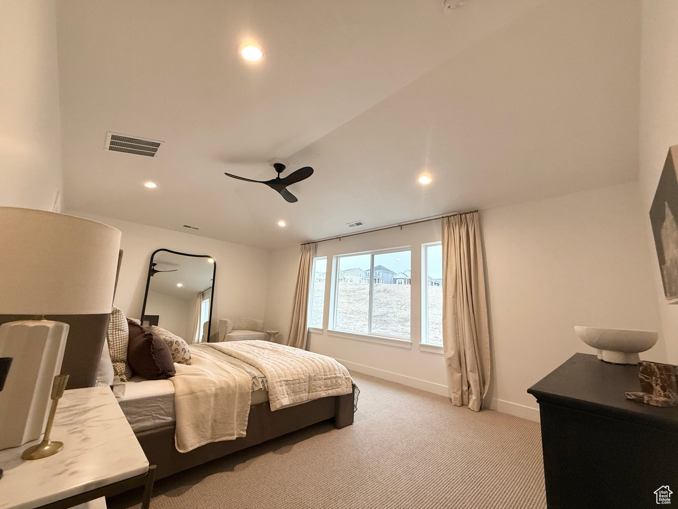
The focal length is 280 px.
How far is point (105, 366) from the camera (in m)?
1.67
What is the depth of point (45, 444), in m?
0.79
